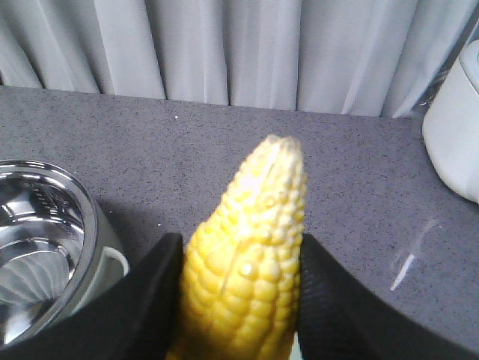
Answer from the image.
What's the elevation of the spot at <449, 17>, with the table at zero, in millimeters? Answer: approximately 180 millimetres
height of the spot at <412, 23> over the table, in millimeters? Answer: approximately 167 millimetres
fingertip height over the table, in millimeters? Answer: approximately 351 millimetres
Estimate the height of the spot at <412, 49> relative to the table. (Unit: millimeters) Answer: approximately 124 millimetres
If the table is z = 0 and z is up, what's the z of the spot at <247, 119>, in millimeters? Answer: approximately 0 millimetres
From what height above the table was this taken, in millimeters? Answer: approximately 461 millimetres
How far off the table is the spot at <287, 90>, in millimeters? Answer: approximately 41 millimetres
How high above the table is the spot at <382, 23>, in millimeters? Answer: approximately 177 millimetres
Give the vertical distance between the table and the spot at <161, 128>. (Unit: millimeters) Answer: approximately 0 millimetres
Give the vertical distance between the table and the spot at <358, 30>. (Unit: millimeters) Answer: approximately 146 millimetres
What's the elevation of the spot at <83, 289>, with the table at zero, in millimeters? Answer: approximately 123 millimetres
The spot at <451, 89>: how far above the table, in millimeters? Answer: approximately 126 millimetres
